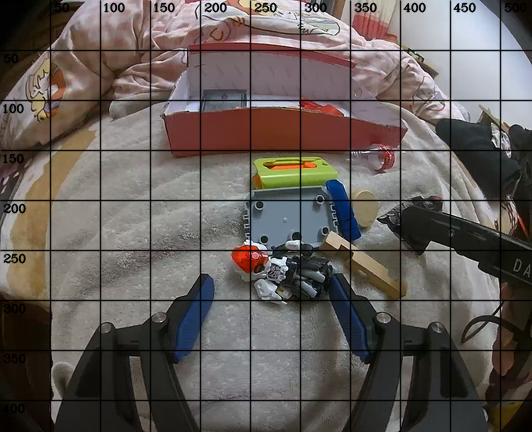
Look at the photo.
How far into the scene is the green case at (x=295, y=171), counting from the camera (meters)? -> Approx. 0.158m.
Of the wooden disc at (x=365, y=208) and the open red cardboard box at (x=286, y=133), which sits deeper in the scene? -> The open red cardboard box.
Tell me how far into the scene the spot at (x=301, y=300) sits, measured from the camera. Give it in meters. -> Approx. 0.122m.
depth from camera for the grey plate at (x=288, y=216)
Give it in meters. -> Approx. 0.144m.
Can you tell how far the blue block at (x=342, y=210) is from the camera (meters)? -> Approx. 0.146m.
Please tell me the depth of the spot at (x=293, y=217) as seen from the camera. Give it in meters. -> Approx. 0.144m.
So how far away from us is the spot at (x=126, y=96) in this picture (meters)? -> Approx. 0.221m.
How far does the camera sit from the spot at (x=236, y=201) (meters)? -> Approx. 0.142m.
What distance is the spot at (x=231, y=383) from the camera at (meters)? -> Approx. 0.087m.
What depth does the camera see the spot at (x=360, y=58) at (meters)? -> Approx. 0.262m.
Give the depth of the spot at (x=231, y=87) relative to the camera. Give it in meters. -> Approx. 0.265m.
